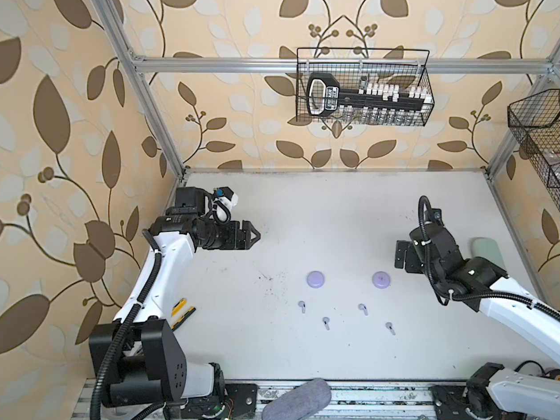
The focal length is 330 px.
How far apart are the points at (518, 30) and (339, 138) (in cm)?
58.1
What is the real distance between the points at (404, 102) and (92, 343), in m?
0.79
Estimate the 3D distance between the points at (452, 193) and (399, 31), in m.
0.59
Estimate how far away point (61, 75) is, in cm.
70.8
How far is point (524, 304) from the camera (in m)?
0.49
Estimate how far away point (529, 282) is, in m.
0.94
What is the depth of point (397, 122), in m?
0.90
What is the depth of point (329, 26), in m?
0.87
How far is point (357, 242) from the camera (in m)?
1.05
